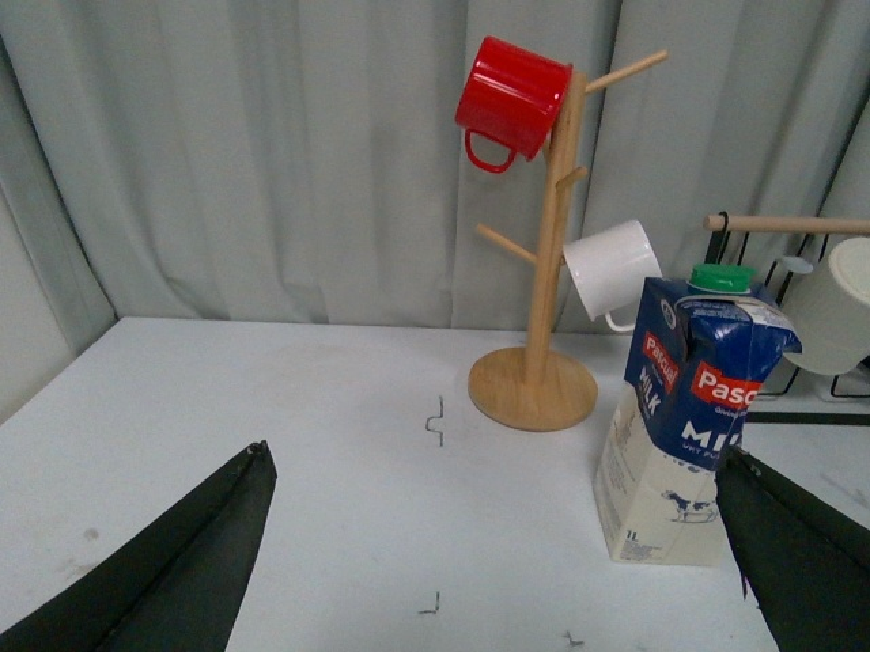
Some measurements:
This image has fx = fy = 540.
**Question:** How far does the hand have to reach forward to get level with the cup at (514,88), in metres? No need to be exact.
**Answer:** 0.33 m.

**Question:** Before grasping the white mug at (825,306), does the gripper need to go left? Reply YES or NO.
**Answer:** NO

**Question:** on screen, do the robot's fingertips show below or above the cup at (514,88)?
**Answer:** The robot's fingertips appear below the cup at (514,88) in the camera image.

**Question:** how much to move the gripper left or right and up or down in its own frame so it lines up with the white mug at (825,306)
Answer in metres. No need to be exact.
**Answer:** Shift 0.30 m to the right and 0.13 m down.

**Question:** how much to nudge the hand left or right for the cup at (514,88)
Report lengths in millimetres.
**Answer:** I'd say 46 mm to the right.

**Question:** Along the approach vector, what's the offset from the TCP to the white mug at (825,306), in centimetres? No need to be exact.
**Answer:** Looks like 30 cm.

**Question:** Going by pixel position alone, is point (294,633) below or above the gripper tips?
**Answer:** Point (294,633) appears below the gripper tips in the photo.

